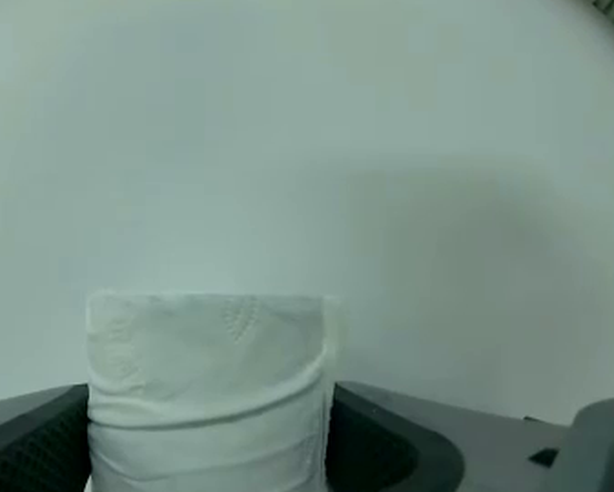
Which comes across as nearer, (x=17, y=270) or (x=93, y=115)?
(x=17, y=270)

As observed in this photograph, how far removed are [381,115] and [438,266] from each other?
0.423ft

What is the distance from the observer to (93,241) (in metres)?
0.15

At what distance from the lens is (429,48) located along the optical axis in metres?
0.28

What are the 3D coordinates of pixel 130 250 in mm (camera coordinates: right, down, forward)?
(-117, 3, 158)

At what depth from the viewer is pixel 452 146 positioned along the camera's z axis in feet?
0.80

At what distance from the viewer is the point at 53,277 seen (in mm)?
139

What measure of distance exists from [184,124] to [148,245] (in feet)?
0.34

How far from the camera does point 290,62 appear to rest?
233mm

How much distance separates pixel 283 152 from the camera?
0.20 m

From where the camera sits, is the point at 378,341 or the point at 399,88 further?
the point at 399,88

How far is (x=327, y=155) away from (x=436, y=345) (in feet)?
0.51

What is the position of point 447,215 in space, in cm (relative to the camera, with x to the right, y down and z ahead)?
(10.9, -2.3, 22.0)

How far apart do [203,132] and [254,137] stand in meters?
0.04

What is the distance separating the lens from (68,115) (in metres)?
0.17

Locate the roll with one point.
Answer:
(210, 445)

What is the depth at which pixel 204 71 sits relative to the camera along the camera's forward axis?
21.3 cm

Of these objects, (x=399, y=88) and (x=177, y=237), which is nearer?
(x=177, y=237)
